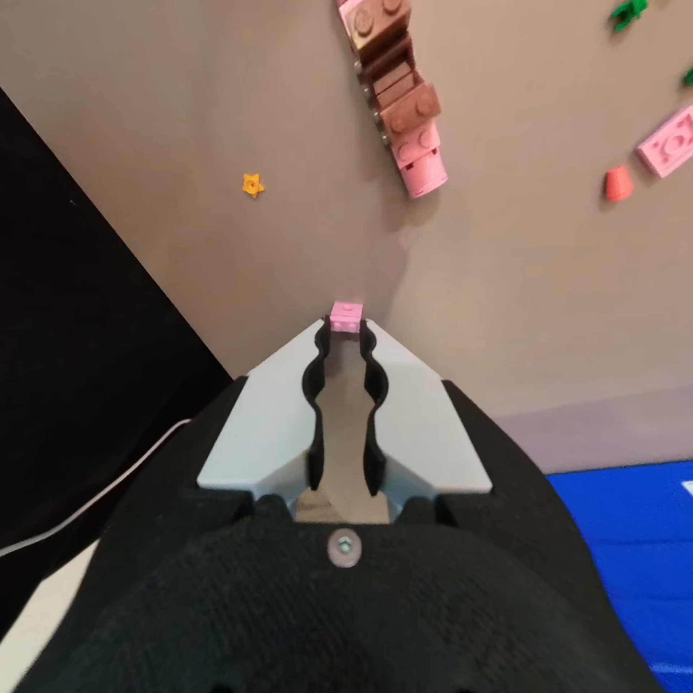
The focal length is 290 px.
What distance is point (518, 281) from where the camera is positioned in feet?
0.481

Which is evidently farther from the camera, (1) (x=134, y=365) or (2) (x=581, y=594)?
(1) (x=134, y=365)

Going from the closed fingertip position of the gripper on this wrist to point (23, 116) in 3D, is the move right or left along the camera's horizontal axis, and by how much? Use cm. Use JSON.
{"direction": "left", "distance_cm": 14.7}

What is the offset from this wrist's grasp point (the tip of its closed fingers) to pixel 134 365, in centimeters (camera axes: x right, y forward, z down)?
(-11.9, 1.0, 2.5)

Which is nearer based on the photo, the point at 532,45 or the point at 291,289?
the point at 532,45

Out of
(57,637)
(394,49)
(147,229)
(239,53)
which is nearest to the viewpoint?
(57,637)

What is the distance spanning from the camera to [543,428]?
0.195 metres

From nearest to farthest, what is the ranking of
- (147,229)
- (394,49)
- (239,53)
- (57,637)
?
(57,637), (394,49), (239,53), (147,229)

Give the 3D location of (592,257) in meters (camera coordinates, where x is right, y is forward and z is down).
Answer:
(0.116, 0.137, -0.042)

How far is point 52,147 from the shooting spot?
138mm

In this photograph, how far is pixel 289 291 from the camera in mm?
164

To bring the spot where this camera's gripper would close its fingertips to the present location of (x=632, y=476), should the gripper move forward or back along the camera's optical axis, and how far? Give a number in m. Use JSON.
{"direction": "forward", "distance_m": 0.043}

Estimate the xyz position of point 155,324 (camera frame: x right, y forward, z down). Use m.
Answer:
(-0.113, 0.171, -0.013)

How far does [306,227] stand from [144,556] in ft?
0.442

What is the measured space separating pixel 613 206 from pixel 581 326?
0.059 m

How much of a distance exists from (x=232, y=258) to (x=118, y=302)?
65 mm

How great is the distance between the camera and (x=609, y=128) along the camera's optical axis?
112 millimetres

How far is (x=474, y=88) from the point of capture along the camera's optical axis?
0.110 metres

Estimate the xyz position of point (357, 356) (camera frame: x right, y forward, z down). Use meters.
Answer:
(0.007, 0.182, 0.006)

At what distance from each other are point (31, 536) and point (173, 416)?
75 mm

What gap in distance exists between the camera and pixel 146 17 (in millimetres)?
110

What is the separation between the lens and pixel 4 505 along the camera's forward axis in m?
0.115

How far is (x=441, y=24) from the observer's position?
102 millimetres

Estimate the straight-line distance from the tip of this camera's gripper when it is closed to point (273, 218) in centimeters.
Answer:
6.1

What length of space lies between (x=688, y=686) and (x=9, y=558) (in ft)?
1.216

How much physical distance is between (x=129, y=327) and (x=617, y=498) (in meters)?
0.314

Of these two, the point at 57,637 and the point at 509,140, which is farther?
the point at 509,140
